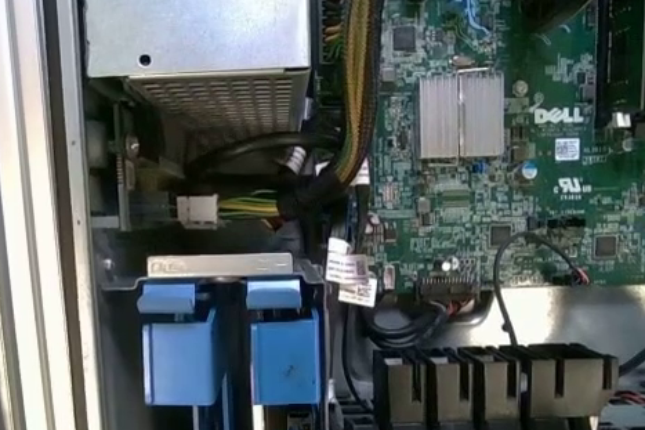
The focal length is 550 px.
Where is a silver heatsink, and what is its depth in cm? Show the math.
Pixel: (461, 104)
Edge pixels: (419, 116), (503, 114)
Span in pixels = sqrt((503 - 419)^2 + (116 - 114)^2) = 84 px
Physical span ≈ 4.3 cm
Depth = focal length * physical span / span in pixels = 550 * 4.3 / 84 = 28.2 cm
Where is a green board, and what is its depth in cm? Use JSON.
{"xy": [442, 215], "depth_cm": 30.0}
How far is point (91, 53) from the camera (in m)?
0.151
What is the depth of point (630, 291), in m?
0.313
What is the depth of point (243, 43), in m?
0.150
